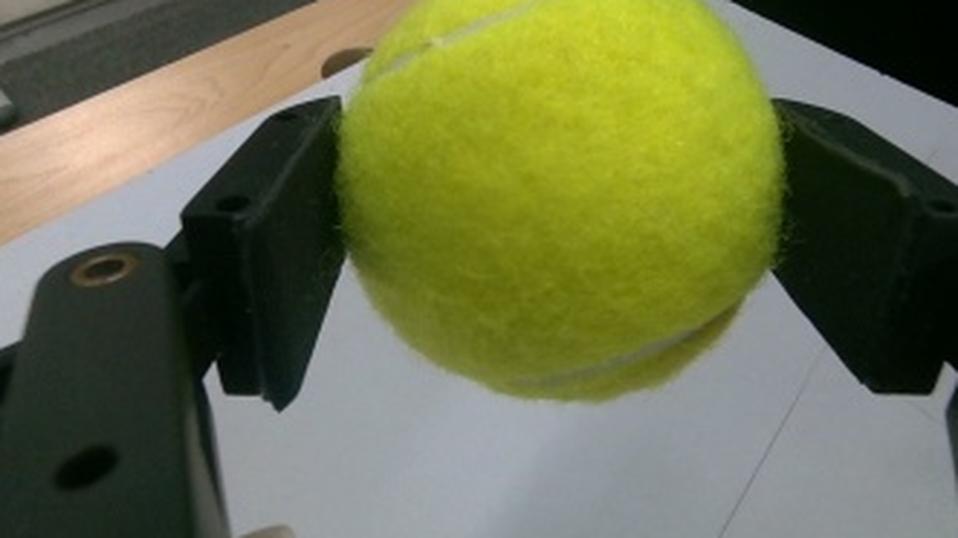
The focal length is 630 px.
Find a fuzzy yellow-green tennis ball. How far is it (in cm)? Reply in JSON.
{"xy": [560, 172], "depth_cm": 8.0}
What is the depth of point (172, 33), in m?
1.499
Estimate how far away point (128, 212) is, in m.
0.295
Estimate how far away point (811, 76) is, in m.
0.432
